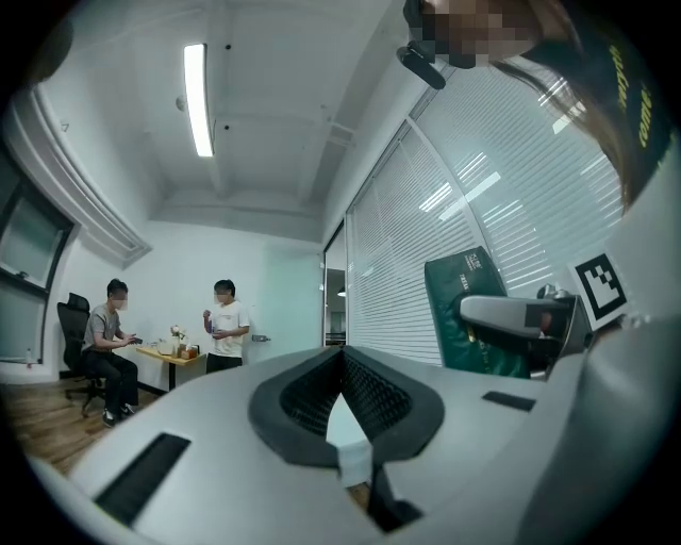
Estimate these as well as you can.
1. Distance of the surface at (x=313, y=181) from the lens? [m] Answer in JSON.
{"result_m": 2.594}
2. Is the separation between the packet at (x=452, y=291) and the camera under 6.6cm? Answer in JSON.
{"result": false}
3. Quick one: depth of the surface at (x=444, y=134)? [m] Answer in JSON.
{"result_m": 0.574}
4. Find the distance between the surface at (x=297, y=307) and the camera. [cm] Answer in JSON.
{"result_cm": 211.4}
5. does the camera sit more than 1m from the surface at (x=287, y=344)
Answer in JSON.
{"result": true}
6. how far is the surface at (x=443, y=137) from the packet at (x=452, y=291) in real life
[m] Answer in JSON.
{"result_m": 0.903}
